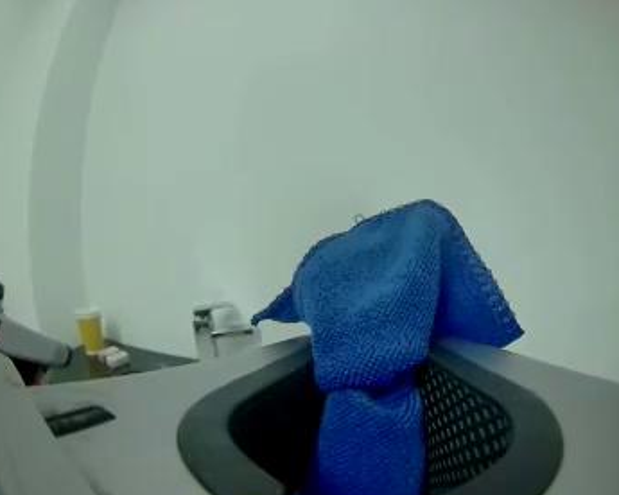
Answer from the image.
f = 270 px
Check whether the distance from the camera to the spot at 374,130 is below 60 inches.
Yep
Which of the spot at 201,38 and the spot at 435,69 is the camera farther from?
The spot at 201,38
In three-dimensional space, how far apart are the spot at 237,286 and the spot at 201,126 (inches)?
~19.9 inches
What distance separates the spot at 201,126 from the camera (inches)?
~31.9 inches
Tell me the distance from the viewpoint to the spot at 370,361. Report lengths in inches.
~3.1 inches
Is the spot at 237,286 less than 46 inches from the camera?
Yep
